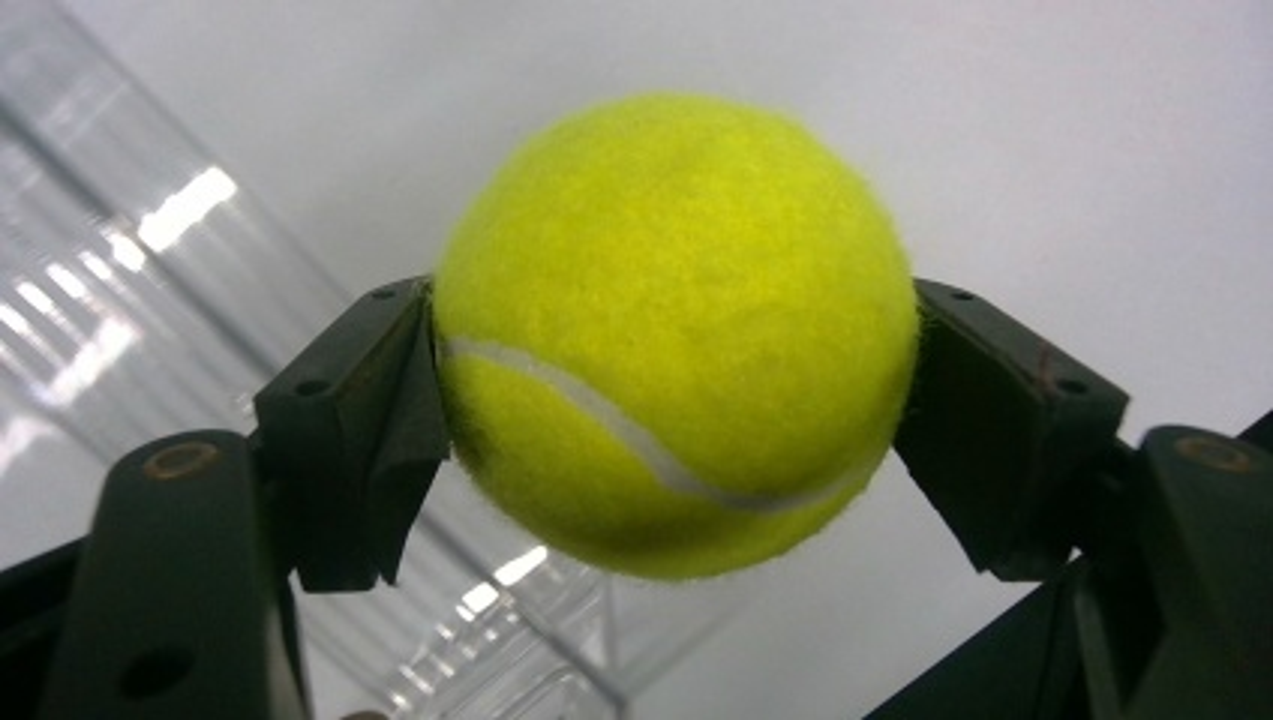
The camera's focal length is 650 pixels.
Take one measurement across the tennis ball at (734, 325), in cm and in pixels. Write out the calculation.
True size ~ 6.8 cm
Opposite edges: (440, 374), (913, 296)
Size in pixels = sqrt((913 - 440)**2 + (374 - 296)**2) = 479 px
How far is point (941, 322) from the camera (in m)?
0.095
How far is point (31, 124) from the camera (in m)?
0.190
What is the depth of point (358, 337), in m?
0.087
